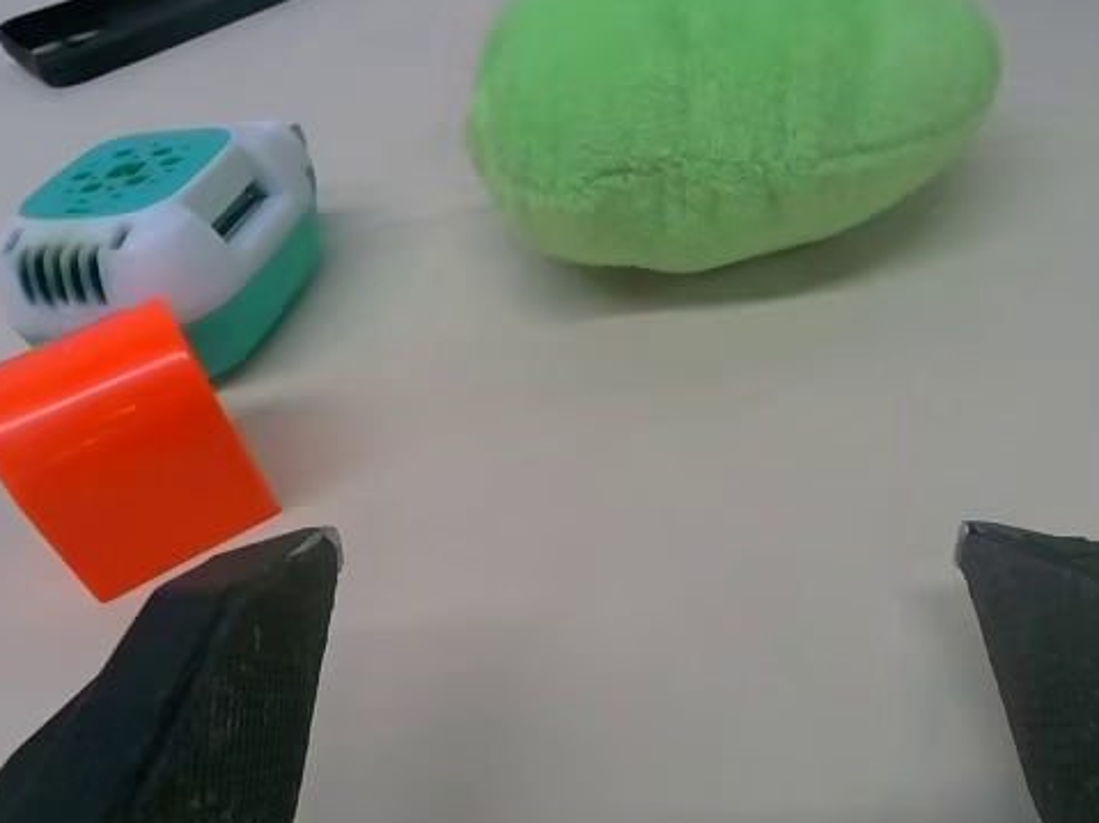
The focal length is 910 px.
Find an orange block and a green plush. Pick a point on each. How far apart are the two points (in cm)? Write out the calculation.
Orange block: pixel (120, 448), depth ≈ 13.7 cm
Green plush: pixel (737, 81), depth ≈ 14.4 cm
Gap across the image ≈ 11.1 cm
Depth gap = 14.4 - 13.7 = 0.7 cm
Straight-line distance = sqrt(gap across the image^2 + depth gap^2) = sqrt(11.1^2 + 0.7^2) = 11.1 cm
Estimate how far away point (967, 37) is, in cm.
15.1
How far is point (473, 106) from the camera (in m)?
0.158
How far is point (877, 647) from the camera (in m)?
0.114
